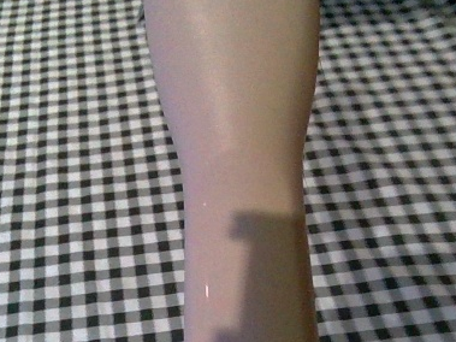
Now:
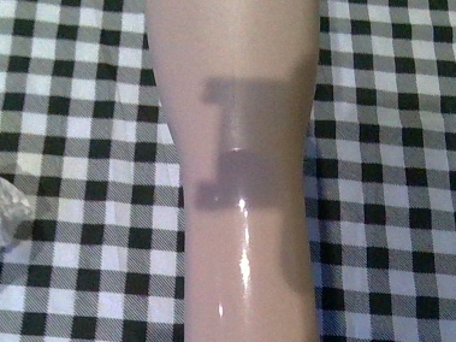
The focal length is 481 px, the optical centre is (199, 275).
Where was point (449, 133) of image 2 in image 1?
[151, 187]
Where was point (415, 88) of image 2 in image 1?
[133, 171]
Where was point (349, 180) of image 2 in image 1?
[98, 220]
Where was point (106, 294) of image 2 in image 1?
out of view
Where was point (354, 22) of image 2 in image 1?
[101, 148]
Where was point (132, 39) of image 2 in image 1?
out of view
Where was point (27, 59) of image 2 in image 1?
out of view
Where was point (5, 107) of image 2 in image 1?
out of view
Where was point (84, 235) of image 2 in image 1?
out of view
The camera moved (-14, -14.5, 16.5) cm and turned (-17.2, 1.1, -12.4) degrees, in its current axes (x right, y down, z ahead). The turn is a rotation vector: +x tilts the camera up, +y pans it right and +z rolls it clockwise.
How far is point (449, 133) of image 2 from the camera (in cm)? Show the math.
Same point in image 1: (151, 187)
Lens distortion: small
Corrected for the turn = (151, 187) rotated by (17.2, -1.1, 12.4) degrees = (175, 14)
Shift in x = 175 - 449 = -274 px
Pixels from centre = 175 - 199 = -24 px
Depth = (focal length · move right - pixels from centre · move ahead) / shift = (481 · (-14) - (-24) · 16.5) / (-274) = (-6734 - (-396)) / (-274) = -6338 / (-274) = 23.1 cm
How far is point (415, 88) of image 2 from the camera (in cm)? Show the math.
Same point in image 1: (133, 171)
Lens distortion: small
Corrected for the turn = (133, 171) rotated by (17.2, -1.1, 12.4) degrees = (159, -11)
Shift in x = 159 - 415 = -256 px
Pixels from centre = 159 - 199 = -40 px
Depth = (focal length · move right - pixels from centre · move ahead) / shift = (481 · (-14) - (-40) · 16.5) / (-256) = (-6734 - (-660)) / (-256) = -6074 / (-256) = 23.7 cm
